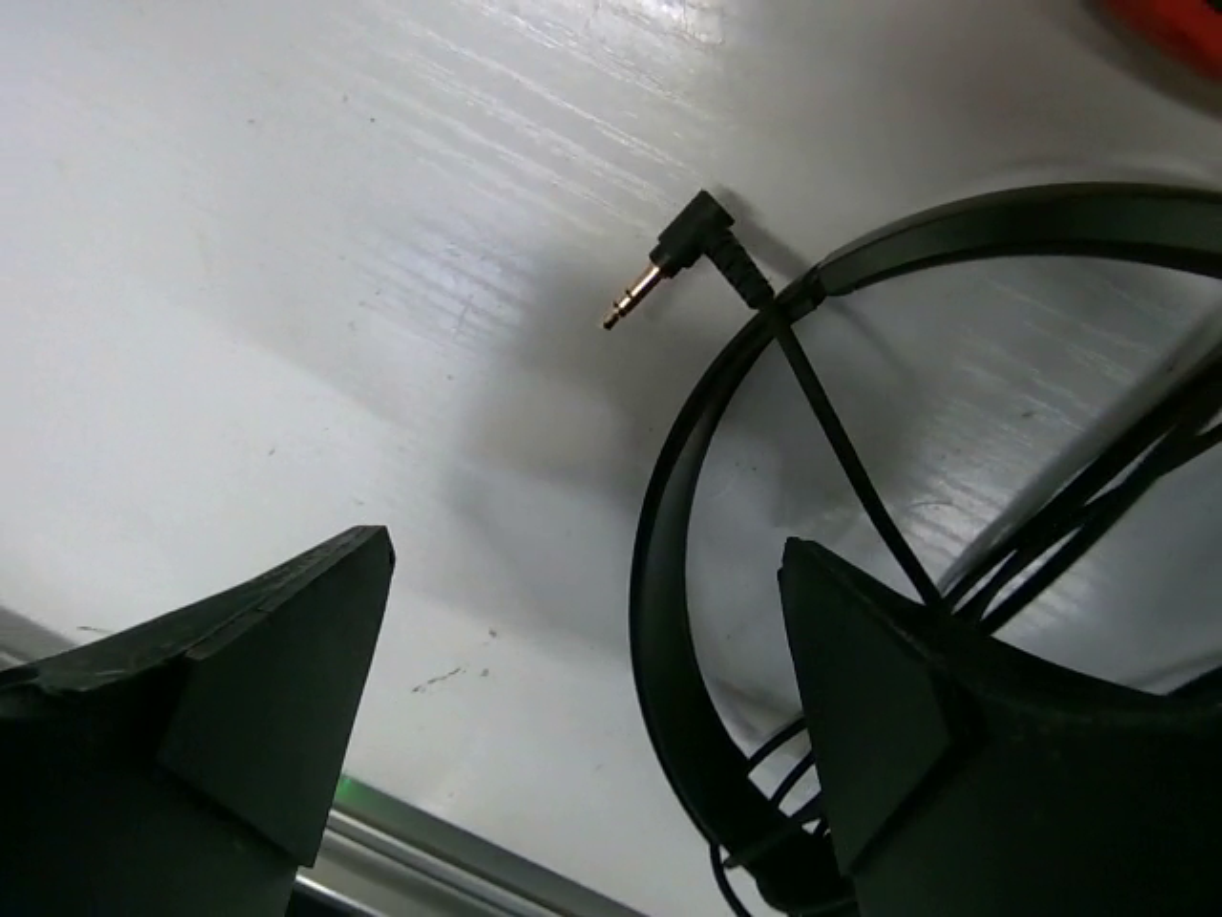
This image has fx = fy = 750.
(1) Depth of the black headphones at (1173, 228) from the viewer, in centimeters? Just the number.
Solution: 11.2
